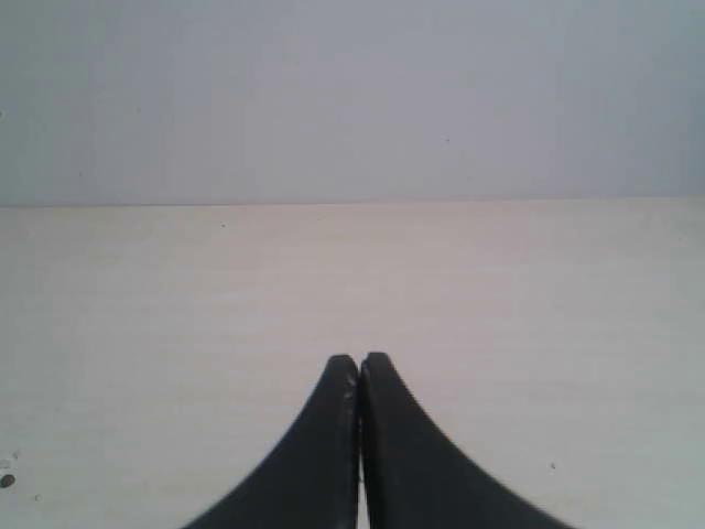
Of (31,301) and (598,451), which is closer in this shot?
(598,451)

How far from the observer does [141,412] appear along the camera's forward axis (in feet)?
1.260

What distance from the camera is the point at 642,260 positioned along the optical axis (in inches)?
21.62

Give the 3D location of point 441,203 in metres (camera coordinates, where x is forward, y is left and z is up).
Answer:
(0.681, -0.113, 0.050)

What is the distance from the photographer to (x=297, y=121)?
629 mm

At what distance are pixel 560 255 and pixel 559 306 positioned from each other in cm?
9.6

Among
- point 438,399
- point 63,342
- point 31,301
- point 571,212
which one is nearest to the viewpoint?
point 438,399

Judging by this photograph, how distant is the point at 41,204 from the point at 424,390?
0.561 metres

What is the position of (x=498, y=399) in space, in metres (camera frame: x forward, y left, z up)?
(0.387, -0.105, -0.111)

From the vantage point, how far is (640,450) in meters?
0.347

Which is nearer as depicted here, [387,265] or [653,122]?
[387,265]

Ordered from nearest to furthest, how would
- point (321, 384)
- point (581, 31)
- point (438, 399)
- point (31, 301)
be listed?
1. point (321, 384)
2. point (438, 399)
3. point (31, 301)
4. point (581, 31)

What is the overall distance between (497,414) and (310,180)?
38.4 centimetres

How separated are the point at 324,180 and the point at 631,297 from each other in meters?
0.358

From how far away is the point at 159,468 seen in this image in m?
0.343

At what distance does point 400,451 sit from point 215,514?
1.07 inches

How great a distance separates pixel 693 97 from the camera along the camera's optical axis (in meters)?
0.603

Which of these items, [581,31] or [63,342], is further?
[581,31]

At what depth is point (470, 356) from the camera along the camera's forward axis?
1.401ft

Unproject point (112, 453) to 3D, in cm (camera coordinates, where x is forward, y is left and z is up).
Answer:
(35.4, 15.4, -13.6)

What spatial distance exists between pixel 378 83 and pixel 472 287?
0.823 ft

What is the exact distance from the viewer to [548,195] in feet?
2.204

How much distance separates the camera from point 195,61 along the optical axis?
0.598m
